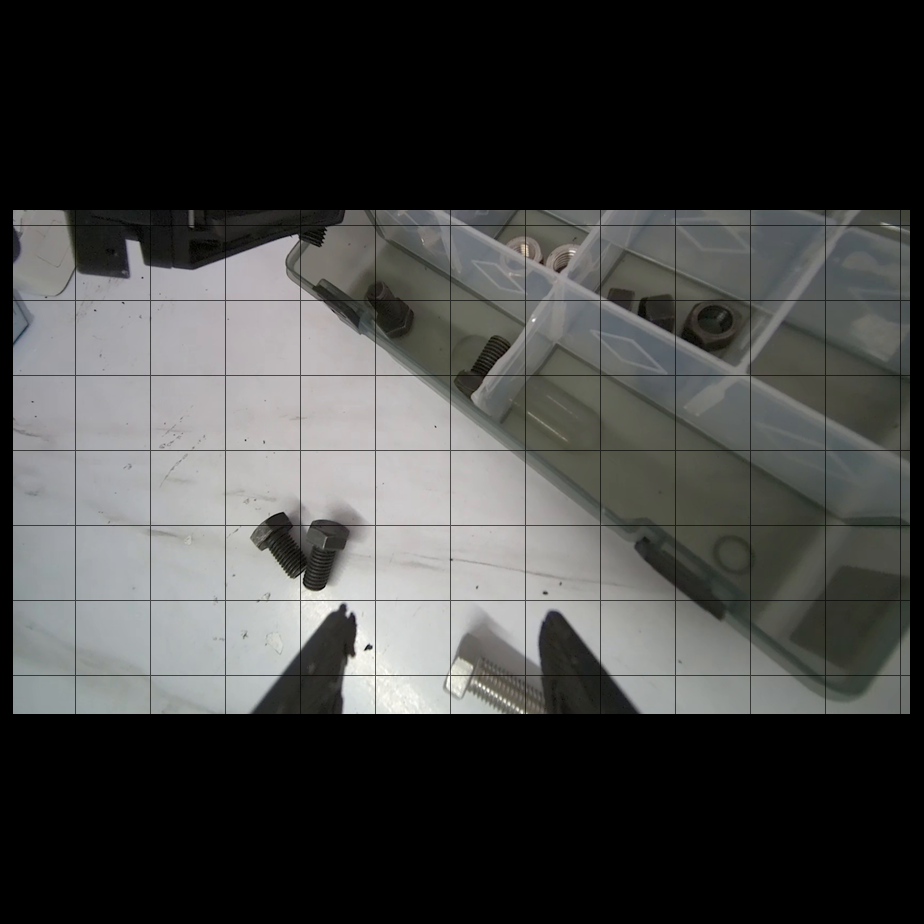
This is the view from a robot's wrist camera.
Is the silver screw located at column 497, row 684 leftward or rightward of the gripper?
Right
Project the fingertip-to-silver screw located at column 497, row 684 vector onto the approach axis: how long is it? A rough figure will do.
3 centimetres
